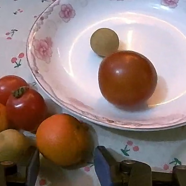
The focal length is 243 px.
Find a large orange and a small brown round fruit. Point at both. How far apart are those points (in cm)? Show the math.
Large orange: at (64, 140), depth ≈ 15.0 cm
Small brown round fruit: at (104, 42), depth ≈ 20.3 cm
Offset in the image plane ≈ 8.0 cm
Depth offset = 20.3 − 15.0 = 5.3 cm
Straight-line distance = √(offset in the image plane² + depth offset²) = √(8.0² + 5.3²) = 9.6 cm
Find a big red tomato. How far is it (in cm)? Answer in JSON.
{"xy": [127, 78], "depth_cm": 16.1}
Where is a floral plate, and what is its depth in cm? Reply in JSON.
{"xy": [42, 46], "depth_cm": 21.2}
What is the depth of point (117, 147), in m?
0.170
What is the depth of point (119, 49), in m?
0.219
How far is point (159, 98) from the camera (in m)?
0.181
